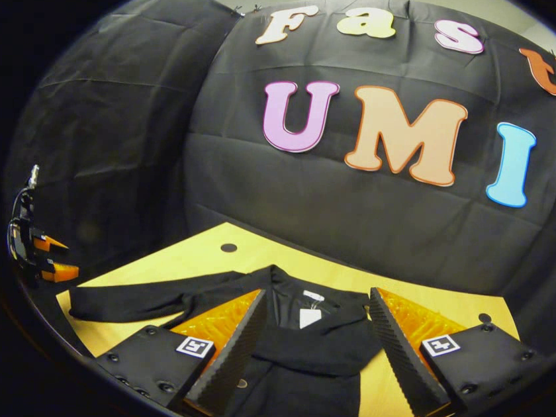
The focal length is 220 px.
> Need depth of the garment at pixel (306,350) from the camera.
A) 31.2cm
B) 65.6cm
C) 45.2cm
A
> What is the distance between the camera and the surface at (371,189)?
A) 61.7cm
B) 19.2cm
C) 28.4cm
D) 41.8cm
A
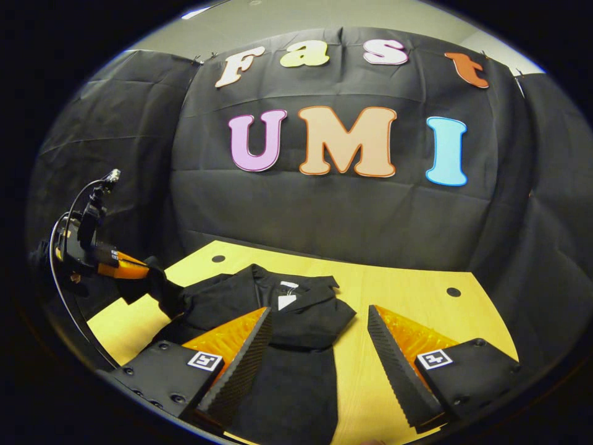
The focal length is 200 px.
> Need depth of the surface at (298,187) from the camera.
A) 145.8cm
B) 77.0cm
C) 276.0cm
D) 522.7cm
B
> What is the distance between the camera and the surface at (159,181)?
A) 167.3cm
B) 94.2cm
B
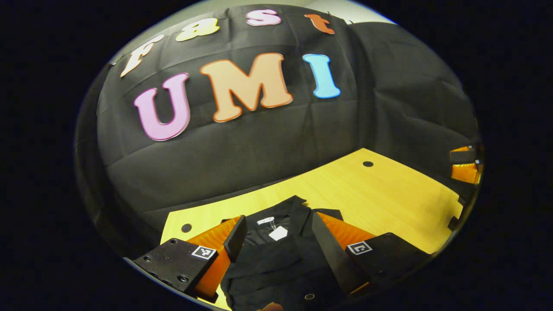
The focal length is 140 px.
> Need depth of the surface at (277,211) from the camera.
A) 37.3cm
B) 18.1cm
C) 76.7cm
A
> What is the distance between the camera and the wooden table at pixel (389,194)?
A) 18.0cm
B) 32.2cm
B
